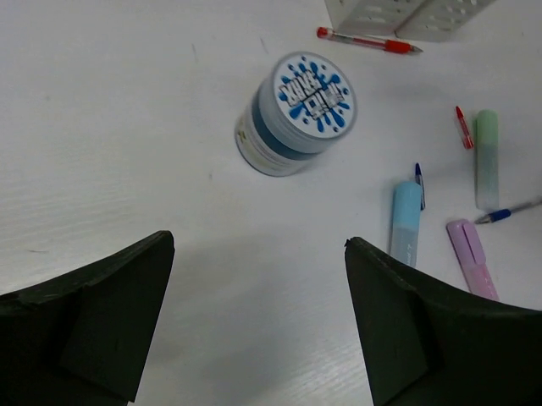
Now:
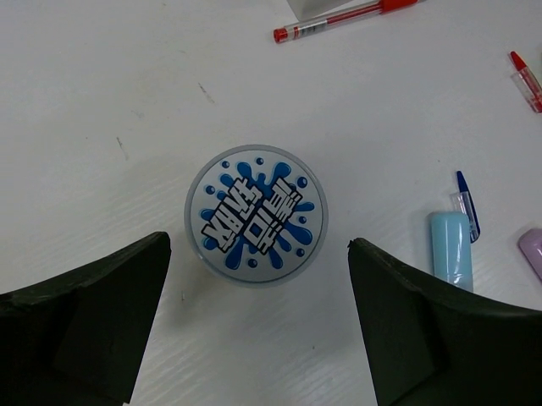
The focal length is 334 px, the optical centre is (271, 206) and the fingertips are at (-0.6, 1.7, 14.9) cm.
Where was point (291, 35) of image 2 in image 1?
[329, 35]
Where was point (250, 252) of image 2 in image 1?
[305, 114]
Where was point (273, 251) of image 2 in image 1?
[320, 121]
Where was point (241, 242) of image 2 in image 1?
[301, 106]
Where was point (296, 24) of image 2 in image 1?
[334, 30]
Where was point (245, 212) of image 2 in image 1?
[308, 91]
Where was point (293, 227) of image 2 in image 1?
[334, 113]
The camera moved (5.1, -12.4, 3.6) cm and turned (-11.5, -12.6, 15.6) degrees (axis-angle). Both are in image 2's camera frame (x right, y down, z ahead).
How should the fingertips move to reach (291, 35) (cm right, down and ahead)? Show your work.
In image 1: (329, 35)
Lens distortion: small
With the camera's turn undone = (329, 35) rotated by (11.5, 12.6, -15.6) degrees = (353, -96)
Parallax in y = -96 - 35 = -131 px
Pixels from centre = -96 - 206 = -302 px
Depth = (focal length * move down - pixels from centre * move ahead) / parallax = (334 * (-12.4) - (-302) * 3.6) / (-131) = (-4141.6 - (-1087.2)) / (-131) = -3054.4 / (-131) = 23.3 cm
Right of the camera ~ 1.5 cm
Down from the camera ~ -12.1 cm
From the fingertips = (right, down, depth) - fingertips = (1.5, -12.1, 23.3) - (-0.6, 1.7, 14.9) = (2.1, -13.8, 8.4) cm
Between the fingers? no
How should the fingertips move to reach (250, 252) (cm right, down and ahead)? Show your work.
In image 1: (305, 114)
Lens distortion: small
With the camera's turn undone = (305, 114) rotated by (11.5, 12.6, -15.6) degrees = (348, 14)
Parallax in y = 14 - 252 = -238 px
Pixels from centre = 14 - 206 = -192 px
Depth = (focal length * move down - pixels from centre * move ahead) / parallax = (334 * (-12.4) - (-192) * 3.6) / (-238) = (-4141.6 - (-691.2)) / (-238) = -3450.4 / (-238) = 14.5 cm
Right of the camera = (x - centre x) * depth / focal length = (250 - 271) * 14.5 / 334 = -0.9 cm
Down from the camera = (y - centre y) * depth / focal length = (252 - 206) * 14.5 / 334 = 2.0 cm
From the fingertips = (right, down, depth) - fingertips = (-0.9, 2.0, 14.5) - (-0.6, 1.7, 14.9) = (-0.3, 0.3, -0.4) cm
Between the fingers? yes
